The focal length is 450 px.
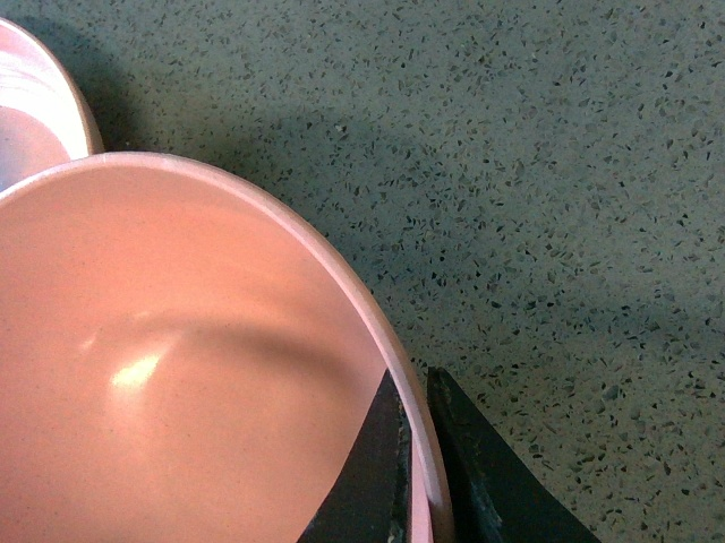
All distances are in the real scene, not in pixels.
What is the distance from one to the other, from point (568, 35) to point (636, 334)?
0.104m

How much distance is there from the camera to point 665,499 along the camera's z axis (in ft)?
0.417

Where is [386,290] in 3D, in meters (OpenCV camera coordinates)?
(0.008, 0.005, 0.157)

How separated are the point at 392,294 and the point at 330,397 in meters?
0.044

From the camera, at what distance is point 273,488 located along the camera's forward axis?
0.420ft

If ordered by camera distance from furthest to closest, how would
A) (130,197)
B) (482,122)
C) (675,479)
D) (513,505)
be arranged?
(482,122)
(675,479)
(130,197)
(513,505)

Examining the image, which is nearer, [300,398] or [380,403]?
[380,403]

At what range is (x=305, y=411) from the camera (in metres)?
0.130

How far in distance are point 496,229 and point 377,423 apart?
3.75 inches

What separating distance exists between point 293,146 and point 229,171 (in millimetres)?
29

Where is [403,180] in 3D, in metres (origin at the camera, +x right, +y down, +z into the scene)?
(0.015, -0.035, 0.161)

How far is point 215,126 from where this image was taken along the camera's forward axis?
186 millimetres

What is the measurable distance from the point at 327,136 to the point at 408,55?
4.3 cm

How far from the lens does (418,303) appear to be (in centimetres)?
15.3

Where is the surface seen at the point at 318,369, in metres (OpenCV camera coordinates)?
(-0.013, 0.026, 0.129)

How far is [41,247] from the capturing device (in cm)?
11.3

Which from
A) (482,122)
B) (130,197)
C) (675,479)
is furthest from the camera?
(482,122)

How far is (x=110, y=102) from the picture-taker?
0.661 ft

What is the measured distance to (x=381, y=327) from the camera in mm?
77

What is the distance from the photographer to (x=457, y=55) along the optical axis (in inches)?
6.46

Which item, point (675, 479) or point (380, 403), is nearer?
point (380, 403)

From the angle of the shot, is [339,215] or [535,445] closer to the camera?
[535,445]

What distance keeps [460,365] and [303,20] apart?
0.150m
